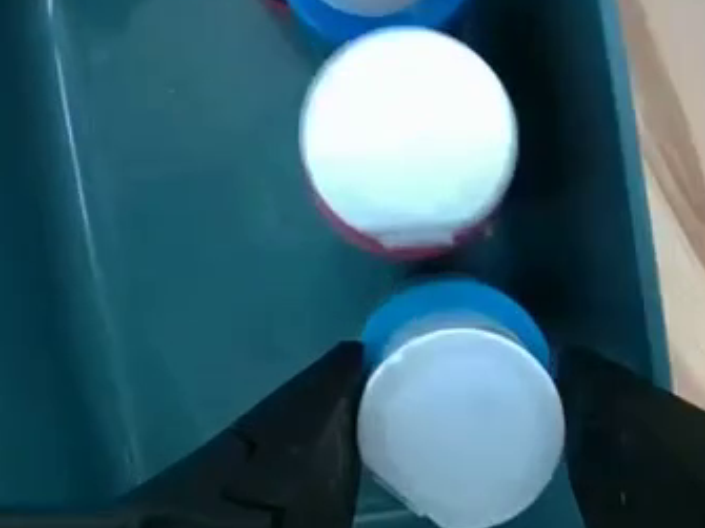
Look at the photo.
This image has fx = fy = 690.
Q: To move the blue rounded plastic tray at pixel column 3, row 190 toward the middle of the image, do I slide it left or right?
A: right
Q: Pulling the white-capped blue paint bottle at pixel column 459, row 409 toward the side edge of the photo it's closest to: left or right?
A: right
Q: Is it false that the white-capped blue paint bottle at pixel column 459, row 409 sits right of the photo's centre?
A: no
Q: To group a napkin with the blue rounded plastic tray at pixel column 3, row 190, which side of the photo, left or right, should it be placed on?
A: left
